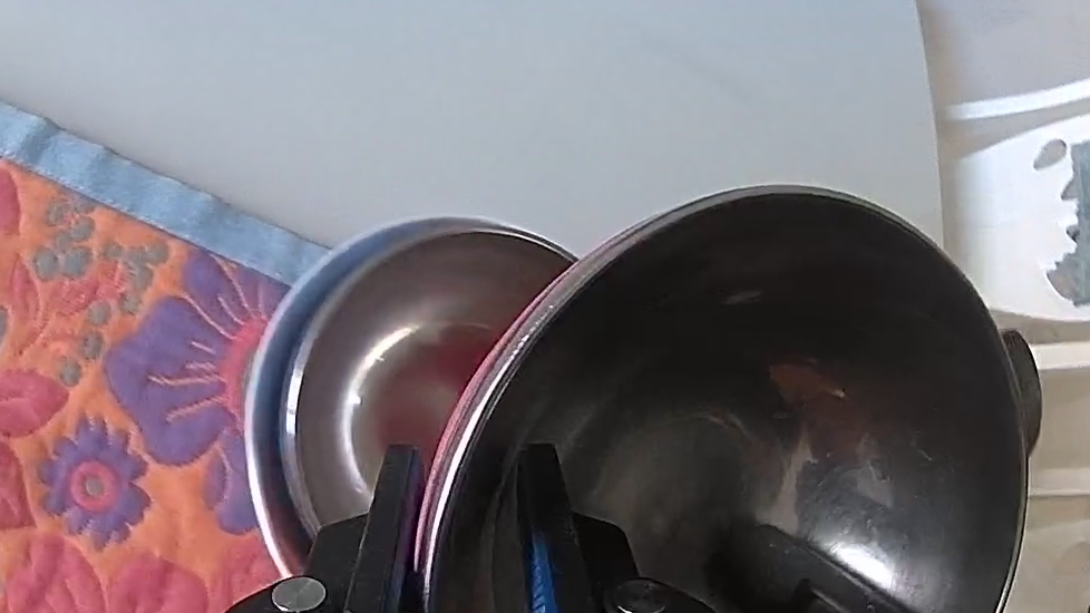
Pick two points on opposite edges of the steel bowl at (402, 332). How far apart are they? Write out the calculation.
Physical size: about 9.4 cm
Edges: (292, 496), (489, 223)
Size in pixels = sqrt((489 - 292)^2 + (496 - 223)^2) = 337 px
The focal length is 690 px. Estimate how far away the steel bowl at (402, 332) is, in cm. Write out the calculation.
Depth = focal length * physical size / size in pixels = 690 * 9.4 / 337 = 19.2 cm
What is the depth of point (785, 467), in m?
0.144
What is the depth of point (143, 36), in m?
0.255
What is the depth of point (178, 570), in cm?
20.6
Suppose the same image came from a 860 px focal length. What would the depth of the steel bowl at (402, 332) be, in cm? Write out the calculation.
Depth = focal length * physical size / size in pixels = 860 * 9.4 / 337 = 24.0 cm
